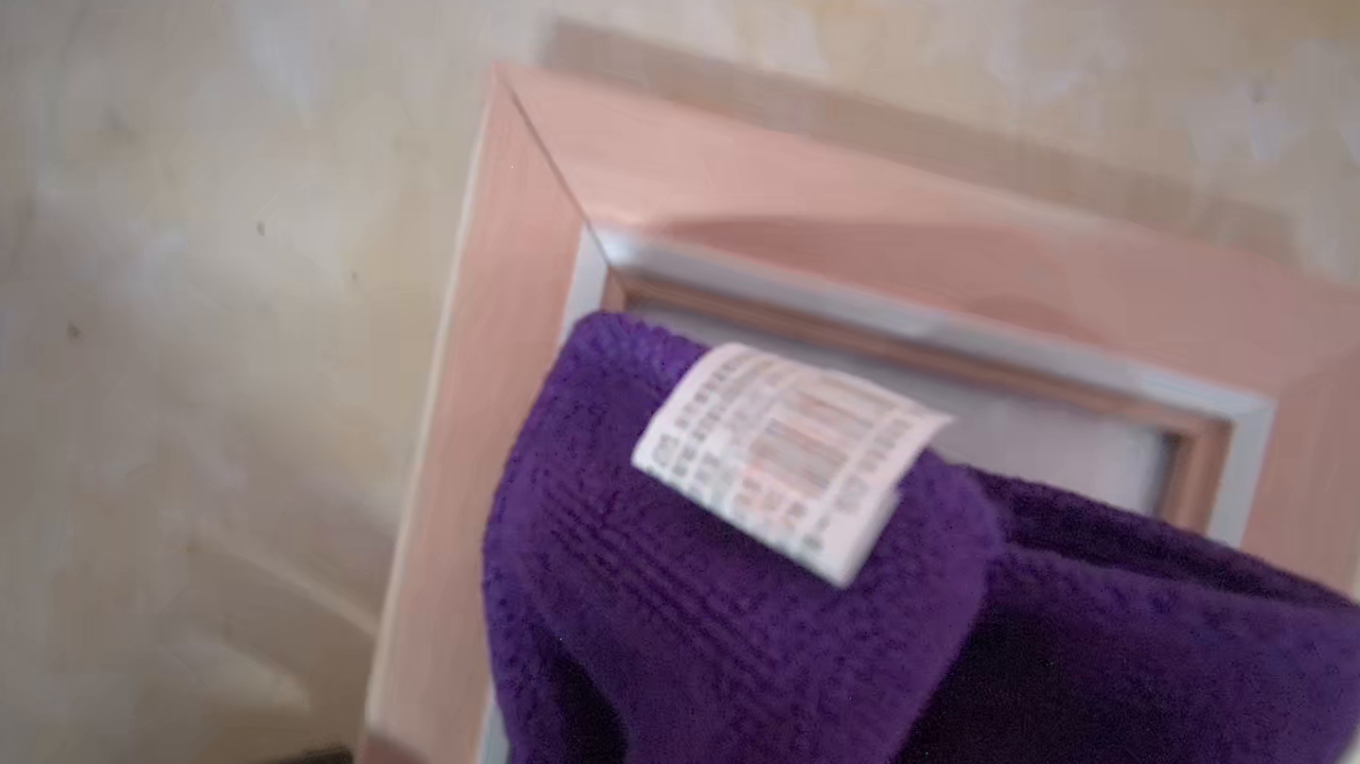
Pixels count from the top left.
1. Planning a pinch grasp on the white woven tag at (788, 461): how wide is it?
2.6 centimeters.
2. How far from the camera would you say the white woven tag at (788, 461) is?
6.5 centimeters.
